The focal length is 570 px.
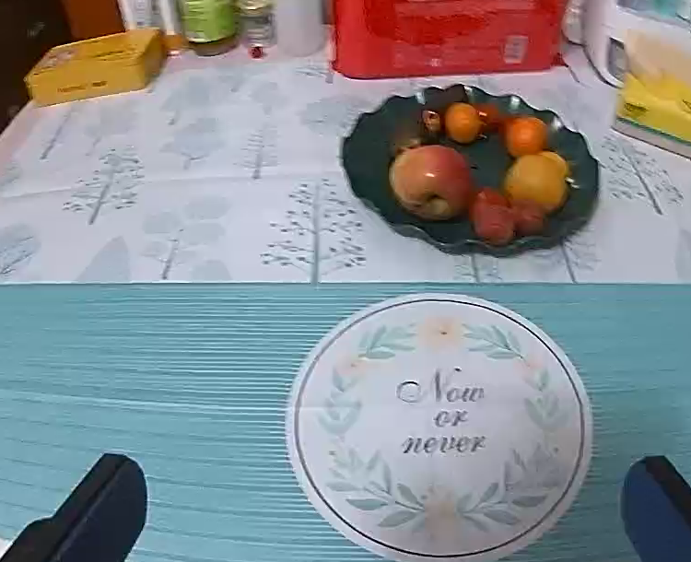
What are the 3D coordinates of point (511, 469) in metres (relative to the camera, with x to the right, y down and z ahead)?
(0.104, 0.118, 0.331)

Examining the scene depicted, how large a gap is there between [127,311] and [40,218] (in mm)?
186

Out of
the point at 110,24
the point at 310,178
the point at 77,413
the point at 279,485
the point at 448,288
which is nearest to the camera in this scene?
the point at 279,485

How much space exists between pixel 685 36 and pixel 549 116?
0.222m

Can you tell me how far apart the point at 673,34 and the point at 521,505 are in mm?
554

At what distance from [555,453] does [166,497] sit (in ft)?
0.824

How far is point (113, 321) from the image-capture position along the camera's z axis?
1.402 ft

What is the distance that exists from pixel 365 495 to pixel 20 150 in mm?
588

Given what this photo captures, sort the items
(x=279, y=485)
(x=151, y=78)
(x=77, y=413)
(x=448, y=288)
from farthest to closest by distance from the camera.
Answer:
(x=151, y=78) > (x=448, y=288) > (x=77, y=413) > (x=279, y=485)

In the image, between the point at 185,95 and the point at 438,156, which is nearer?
the point at 438,156

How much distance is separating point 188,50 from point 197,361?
532 millimetres

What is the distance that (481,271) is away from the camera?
1.450 feet

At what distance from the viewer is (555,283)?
0.430m

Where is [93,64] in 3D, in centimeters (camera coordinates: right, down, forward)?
(-33.3, -28.5, 65.4)

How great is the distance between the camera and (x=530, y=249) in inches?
17.88

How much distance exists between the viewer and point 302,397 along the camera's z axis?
0.376m

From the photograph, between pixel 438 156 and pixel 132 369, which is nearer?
pixel 132 369

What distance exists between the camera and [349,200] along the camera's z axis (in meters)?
0.504

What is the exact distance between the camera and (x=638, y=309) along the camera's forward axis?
0.408m

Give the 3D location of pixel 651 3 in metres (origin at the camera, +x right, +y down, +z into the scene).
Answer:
(0.363, -0.341, 0.552)

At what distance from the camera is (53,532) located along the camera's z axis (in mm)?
83

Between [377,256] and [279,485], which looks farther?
[377,256]

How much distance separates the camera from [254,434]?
359 millimetres
